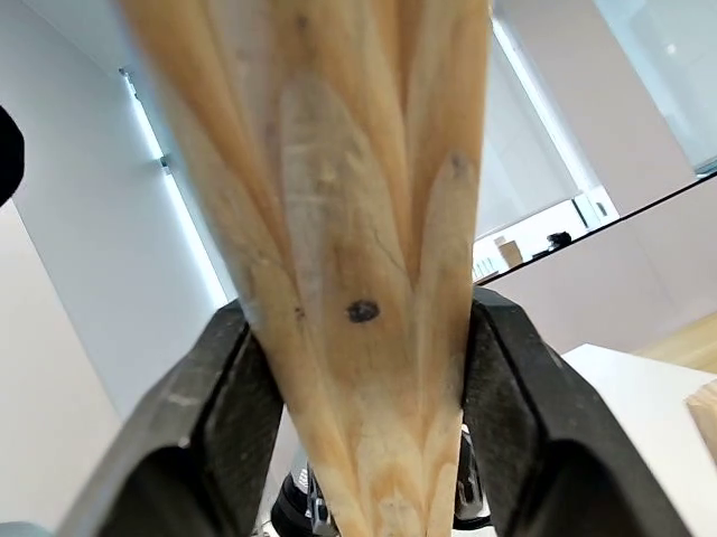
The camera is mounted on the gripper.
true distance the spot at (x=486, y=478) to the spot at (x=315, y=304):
50 mm
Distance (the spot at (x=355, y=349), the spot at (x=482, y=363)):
26 mm
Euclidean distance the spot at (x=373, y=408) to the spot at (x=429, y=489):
39 mm
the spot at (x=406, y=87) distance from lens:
53 mm
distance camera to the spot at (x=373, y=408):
77 mm
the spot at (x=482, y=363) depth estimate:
68 mm
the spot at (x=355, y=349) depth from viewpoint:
67 mm
